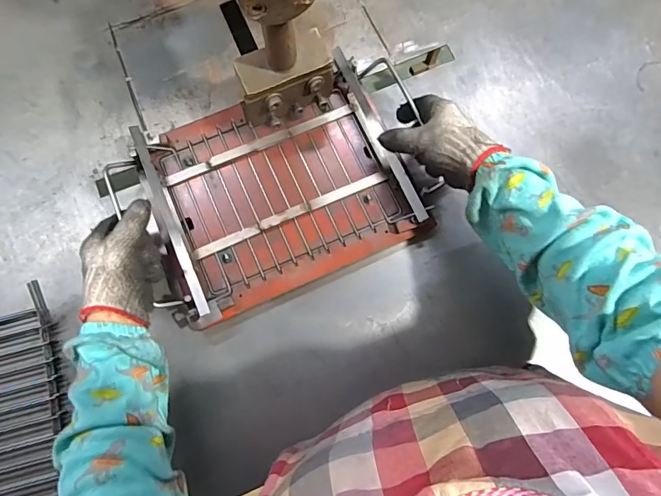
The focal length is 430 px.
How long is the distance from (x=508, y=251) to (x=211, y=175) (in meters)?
0.346

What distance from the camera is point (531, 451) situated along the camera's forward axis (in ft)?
0.772

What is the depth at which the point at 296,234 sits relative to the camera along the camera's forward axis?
0.505 m

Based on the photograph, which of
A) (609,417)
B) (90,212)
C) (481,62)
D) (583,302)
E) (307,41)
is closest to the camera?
(609,417)

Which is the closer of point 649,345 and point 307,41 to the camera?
point 649,345

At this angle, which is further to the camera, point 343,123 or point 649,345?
point 343,123

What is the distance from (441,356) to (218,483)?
0.283 m

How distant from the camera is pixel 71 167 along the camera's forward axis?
0.537 metres

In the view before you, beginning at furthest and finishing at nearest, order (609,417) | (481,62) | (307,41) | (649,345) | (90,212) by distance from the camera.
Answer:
1. (481,62)
2. (90,212)
3. (307,41)
4. (649,345)
5. (609,417)

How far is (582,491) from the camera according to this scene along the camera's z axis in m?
0.203

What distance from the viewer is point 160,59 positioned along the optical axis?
1.897ft

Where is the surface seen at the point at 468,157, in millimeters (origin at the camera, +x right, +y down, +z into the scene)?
(134, -88, 425)

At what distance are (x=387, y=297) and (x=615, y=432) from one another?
28.9 cm

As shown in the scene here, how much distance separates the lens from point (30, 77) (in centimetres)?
55.9

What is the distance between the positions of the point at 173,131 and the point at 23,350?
33.7 centimetres

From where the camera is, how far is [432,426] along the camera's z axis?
29.0 cm

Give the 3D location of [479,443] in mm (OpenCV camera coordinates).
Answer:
(85, 112, 251)

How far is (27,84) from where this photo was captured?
0.555 m

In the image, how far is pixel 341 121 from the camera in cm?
54.2

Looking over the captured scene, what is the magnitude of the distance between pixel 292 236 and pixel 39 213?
323mm

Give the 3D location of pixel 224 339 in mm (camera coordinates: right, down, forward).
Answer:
(-124, 107, 493)

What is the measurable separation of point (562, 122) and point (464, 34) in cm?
17.5

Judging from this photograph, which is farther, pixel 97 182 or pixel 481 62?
pixel 481 62
